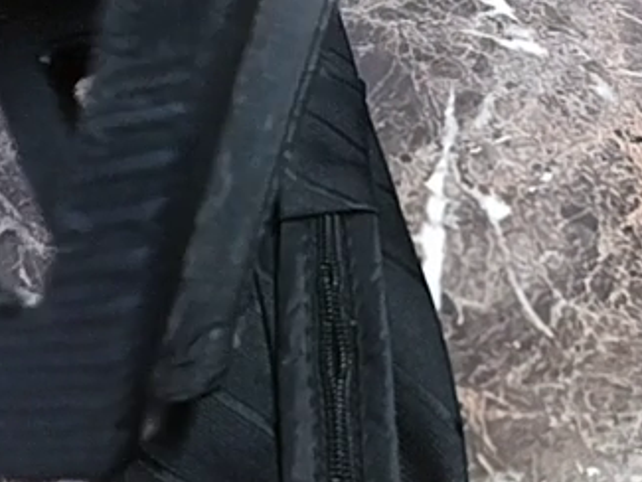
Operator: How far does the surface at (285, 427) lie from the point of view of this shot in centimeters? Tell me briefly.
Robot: Roughly 11.7 centimeters.
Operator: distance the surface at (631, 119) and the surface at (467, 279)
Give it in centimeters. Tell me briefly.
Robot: It's about 8.1 centimeters.
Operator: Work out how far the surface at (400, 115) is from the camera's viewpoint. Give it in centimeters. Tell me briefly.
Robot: Around 18.3 centimeters.
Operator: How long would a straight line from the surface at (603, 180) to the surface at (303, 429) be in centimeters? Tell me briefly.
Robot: Around 10.1 centimeters.
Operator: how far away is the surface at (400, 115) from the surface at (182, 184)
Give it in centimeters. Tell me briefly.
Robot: I get 14.2 centimeters.
